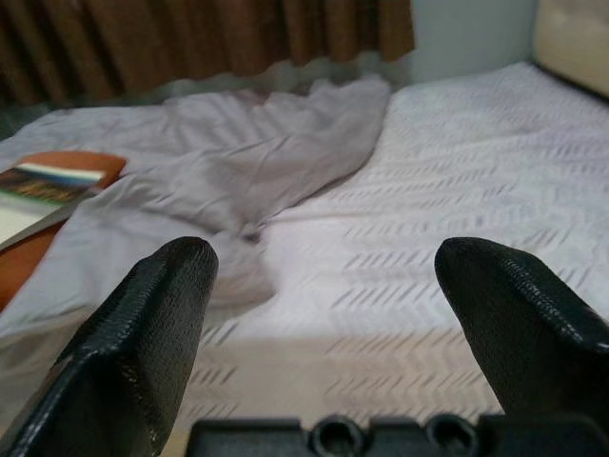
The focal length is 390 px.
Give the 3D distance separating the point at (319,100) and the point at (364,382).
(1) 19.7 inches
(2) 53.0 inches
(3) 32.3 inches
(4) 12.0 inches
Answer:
3
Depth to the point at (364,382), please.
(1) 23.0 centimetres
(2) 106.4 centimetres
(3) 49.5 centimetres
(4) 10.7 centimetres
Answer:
3
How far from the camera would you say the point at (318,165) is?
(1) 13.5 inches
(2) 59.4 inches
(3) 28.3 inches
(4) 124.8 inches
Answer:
3
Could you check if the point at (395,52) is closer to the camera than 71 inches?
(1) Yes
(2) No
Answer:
1
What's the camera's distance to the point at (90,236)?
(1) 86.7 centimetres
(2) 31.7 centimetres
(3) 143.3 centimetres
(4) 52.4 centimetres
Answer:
4
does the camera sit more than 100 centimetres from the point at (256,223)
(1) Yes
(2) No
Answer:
2
